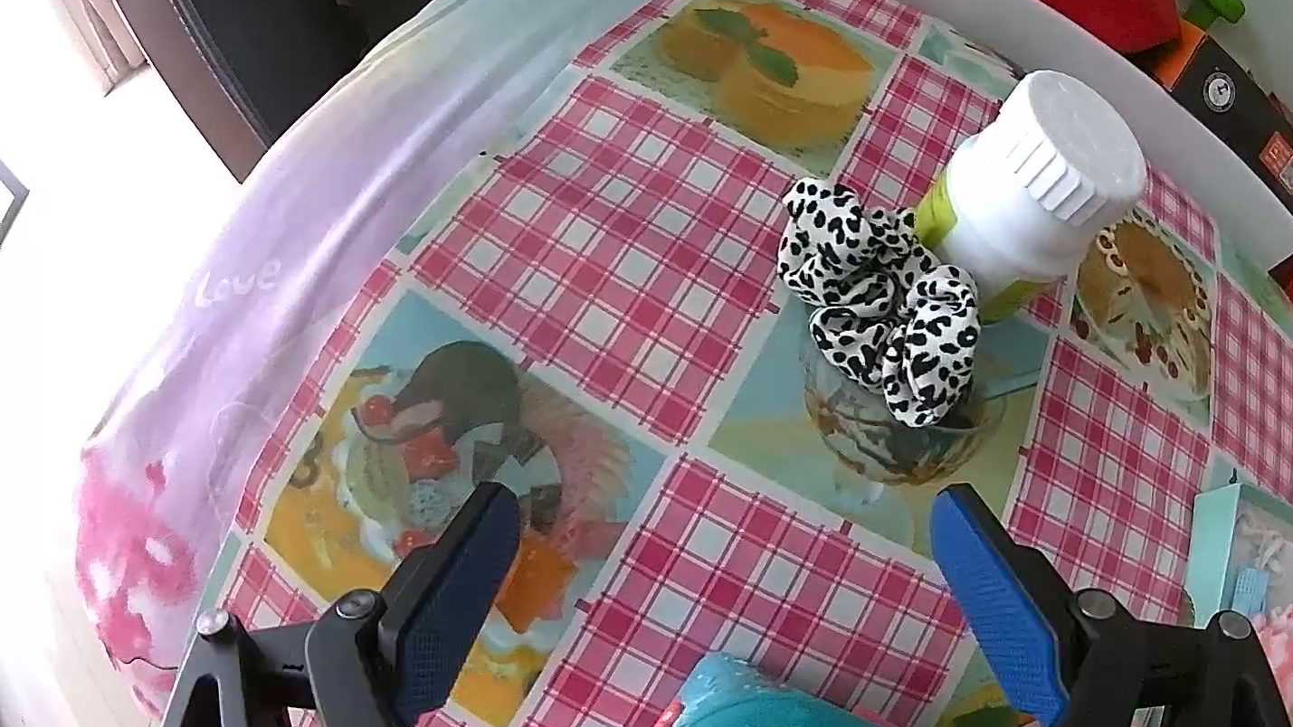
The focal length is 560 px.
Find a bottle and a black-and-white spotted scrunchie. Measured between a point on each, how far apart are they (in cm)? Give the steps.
Bottle: pixel (1018, 204), depth ≈ 14.3 cm
Black-and-white spotted scrunchie: pixel (892, 343), depth ≈ 17.5 cm
Gap across the image ≈ 5.2 cm
Depth gap = 17.5 − 14.3 = 3.2 cm
Straight-line distance = √(gap across the image² + depth gap²) = √(5.2² + 3.2²) = 6.1 cm
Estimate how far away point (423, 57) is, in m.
0.229
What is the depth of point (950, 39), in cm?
28.1
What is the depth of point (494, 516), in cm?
9.8
